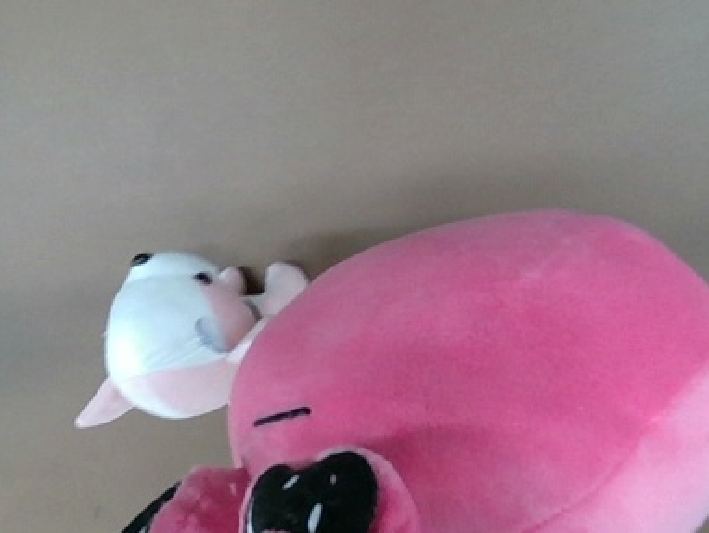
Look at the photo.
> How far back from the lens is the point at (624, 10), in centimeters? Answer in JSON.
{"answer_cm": 46.7}
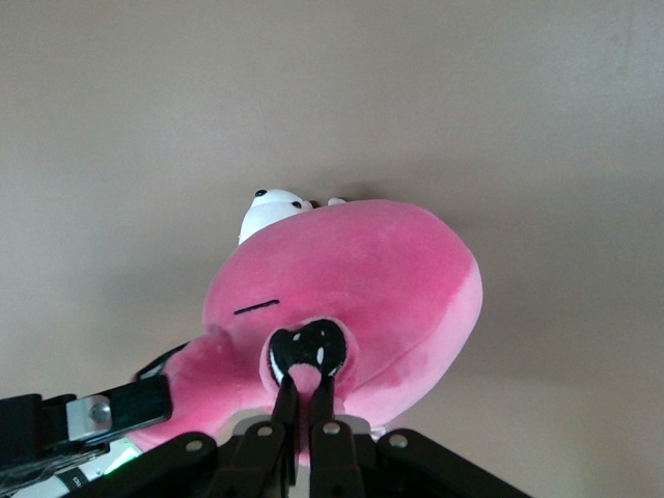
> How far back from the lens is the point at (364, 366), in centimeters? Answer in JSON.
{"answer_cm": 17.8}
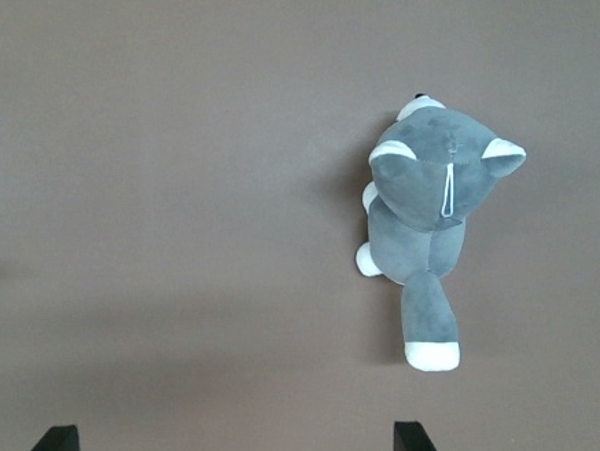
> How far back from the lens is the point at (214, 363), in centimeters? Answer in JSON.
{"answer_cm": 62.2}
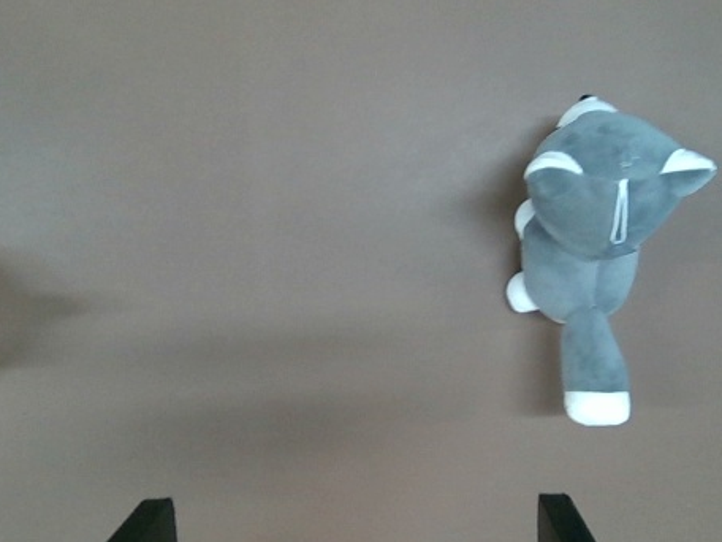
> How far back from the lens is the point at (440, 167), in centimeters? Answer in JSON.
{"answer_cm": 59.6}
